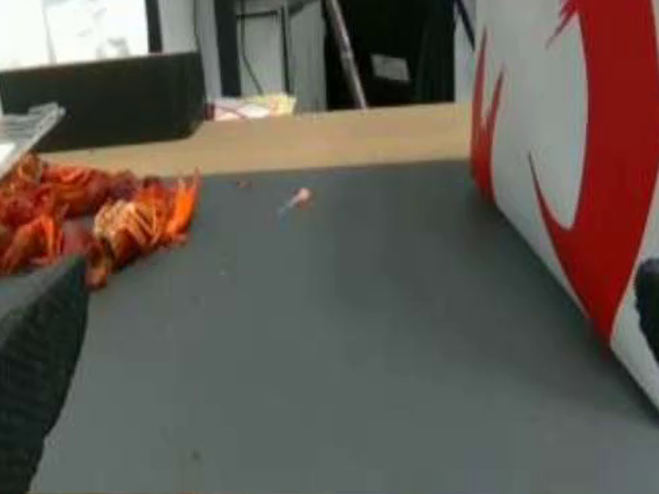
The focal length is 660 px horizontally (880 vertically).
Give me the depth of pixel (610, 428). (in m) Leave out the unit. 0.253
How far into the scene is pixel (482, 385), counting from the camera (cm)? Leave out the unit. 28.6
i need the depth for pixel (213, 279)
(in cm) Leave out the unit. 41.3
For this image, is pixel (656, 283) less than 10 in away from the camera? yes
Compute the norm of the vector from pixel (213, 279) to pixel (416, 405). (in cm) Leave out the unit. 17.7
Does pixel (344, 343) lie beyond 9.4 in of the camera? yes
